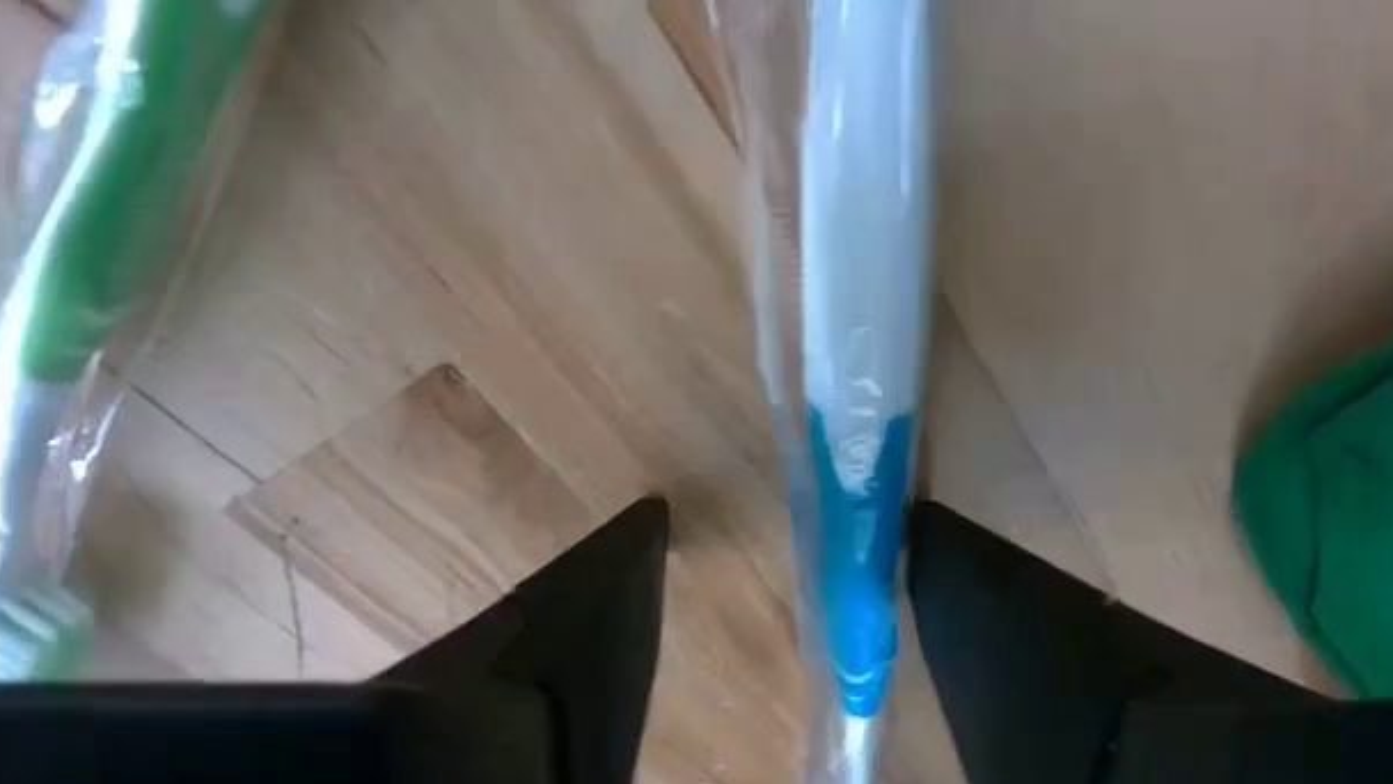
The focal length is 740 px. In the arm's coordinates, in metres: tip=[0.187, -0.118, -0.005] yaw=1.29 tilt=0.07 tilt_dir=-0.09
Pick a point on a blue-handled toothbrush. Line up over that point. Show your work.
Blue-handled toothbrush: at (855, 413)
Spot straight below the gripper: (790, 546)
Offset right in the image ≈ 0.007 m
Offset up in the image ≈ 0.024 m
Image right, in the arm's axes = (cos(yaw), sin(yaw)) = (cos(1.29), sin(1.29)) = (0.277, 0.961)
Image up, in the arm's axes = (-sin(yaw), cos(yaw)) = (-0.961, 0.277)
Move = offset right · image right + offset up · image up = 0.007 · (0.277, 0.961) + 0.024 · (-0.961, 0.277) = (-0.021, 0.013) m
Target = tip + move = (0.187, -0.118) + (-0.021, 0.013) = (0.166, -0.105) m
Length of the move = √((-0.021)² + 0.013²) = 0.025 m
Already lined up (within 0.02 m)? 0.025 ≥ 0.02, so no
